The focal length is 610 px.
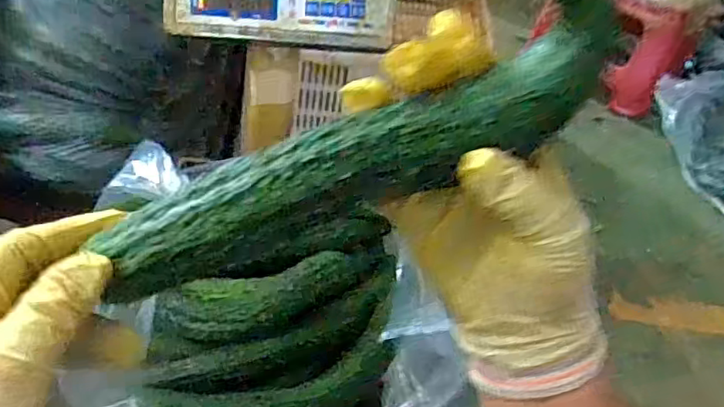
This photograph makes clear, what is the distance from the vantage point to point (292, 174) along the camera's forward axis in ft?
0.813

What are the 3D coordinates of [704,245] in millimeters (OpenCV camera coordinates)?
(762, 103, 1487)

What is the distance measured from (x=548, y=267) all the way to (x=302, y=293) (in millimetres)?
275

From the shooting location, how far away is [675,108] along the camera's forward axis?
4.939 ft

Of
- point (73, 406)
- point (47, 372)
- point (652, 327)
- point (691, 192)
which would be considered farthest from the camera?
point (691, 192)

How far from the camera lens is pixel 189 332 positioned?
49.9cm

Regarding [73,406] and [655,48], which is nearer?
[73,406]

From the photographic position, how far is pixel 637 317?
1.181 metres

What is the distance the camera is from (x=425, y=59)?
274 millimetres

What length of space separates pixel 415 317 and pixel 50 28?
69.9cm

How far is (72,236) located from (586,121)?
145.9cm

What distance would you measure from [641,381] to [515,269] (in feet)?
3.256

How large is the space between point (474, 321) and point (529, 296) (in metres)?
0.032

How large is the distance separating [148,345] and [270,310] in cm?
10.7

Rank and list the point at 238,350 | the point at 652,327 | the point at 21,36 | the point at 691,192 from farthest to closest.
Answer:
the point at 691,192, the point at 652,327, the point at 21,36, the point at 238,350

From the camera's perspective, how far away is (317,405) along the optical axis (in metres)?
0.503

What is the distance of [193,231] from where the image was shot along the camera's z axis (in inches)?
9.51

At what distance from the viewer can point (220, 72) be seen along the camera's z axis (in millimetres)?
890

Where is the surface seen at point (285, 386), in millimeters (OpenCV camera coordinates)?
(-67, 158, 507)

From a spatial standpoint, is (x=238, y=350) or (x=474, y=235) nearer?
(x=474, y=235)

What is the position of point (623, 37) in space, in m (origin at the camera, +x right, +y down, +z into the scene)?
(0.597, -0.379, 1.560)

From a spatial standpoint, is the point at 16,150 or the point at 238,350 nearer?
the point at 238,350

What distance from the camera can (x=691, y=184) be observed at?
4.888 feet
